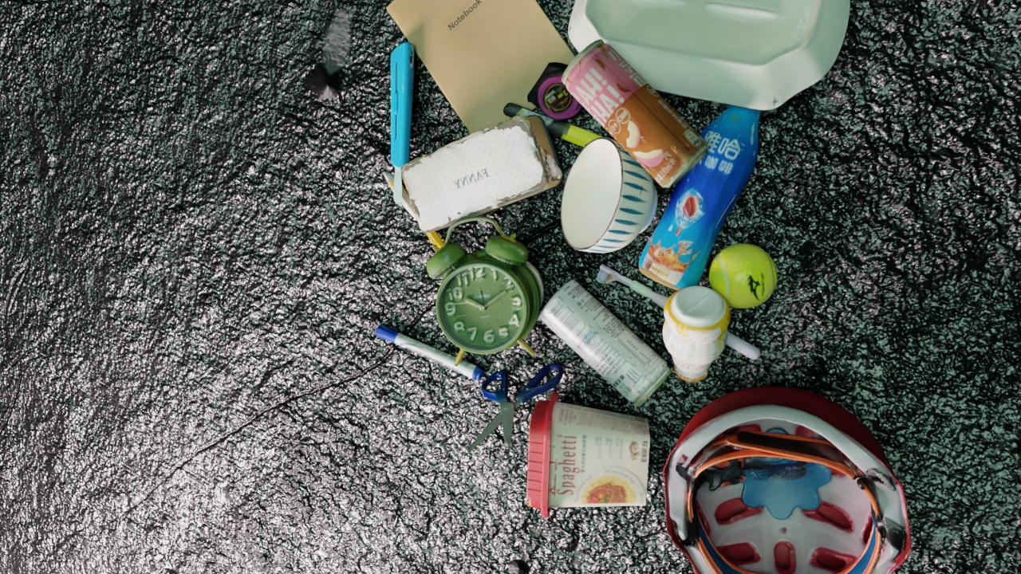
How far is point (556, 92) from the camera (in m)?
0.760
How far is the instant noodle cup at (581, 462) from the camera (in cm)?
78.7
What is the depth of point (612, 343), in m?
0.760
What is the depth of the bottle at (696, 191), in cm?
73.0
